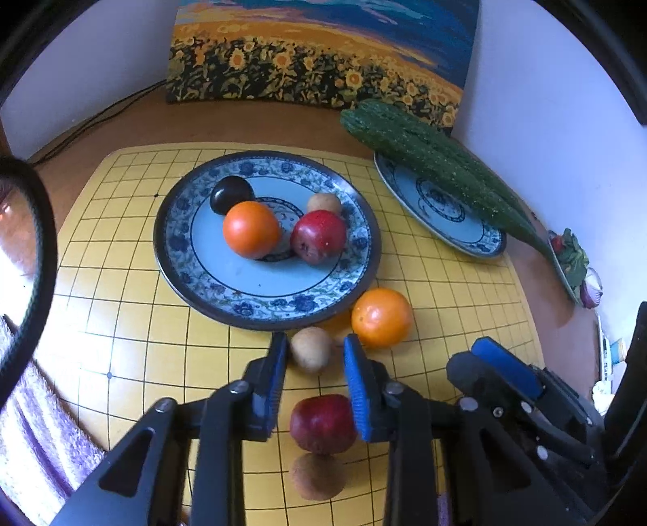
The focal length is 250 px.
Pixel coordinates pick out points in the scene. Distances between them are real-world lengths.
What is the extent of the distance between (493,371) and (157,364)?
16.6 centimetres

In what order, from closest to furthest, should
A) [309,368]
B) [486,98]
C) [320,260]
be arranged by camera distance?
[309,368], [320,260], [486,98]

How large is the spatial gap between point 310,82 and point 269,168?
0.692 ft

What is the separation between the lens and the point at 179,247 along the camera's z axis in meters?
0.13

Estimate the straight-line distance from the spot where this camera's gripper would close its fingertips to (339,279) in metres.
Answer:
0.04

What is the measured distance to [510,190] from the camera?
380mm

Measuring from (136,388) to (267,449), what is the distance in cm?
7.5

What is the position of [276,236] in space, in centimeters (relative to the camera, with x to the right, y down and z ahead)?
(-2.0, -2.1, 13.2)

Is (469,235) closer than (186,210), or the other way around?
(186,210)

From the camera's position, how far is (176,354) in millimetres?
111

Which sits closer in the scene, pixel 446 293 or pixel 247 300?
pixel 247 300

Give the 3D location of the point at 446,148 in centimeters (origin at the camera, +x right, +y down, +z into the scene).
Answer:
(14.5, -13.9, 21.5)

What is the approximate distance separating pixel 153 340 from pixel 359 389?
0.350ft

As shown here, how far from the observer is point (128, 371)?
9.8cm

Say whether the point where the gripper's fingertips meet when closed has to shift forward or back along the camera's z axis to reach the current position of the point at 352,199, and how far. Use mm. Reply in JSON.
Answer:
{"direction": "forward", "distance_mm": 51}

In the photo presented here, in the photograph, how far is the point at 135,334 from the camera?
0.11 metres

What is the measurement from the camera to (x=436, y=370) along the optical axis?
0.461 ft

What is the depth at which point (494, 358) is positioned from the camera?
11.7 centimetres

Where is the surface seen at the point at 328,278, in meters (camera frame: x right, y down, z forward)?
(0.009, 0.002, 0.149)

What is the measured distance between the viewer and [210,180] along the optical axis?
16.4cm

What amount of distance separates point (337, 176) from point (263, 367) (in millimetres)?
154

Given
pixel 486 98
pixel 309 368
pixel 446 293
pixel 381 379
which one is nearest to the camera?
pixel 381 379

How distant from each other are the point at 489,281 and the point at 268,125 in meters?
0.29

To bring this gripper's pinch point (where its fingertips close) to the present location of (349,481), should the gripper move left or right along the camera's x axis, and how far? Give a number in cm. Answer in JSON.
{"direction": "right", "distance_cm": 1.9}

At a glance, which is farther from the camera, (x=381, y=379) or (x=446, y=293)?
(x=446, y=293)

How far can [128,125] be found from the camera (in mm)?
208

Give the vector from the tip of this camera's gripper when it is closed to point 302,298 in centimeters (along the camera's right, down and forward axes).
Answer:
(-0.6, -2.2, 0.8)
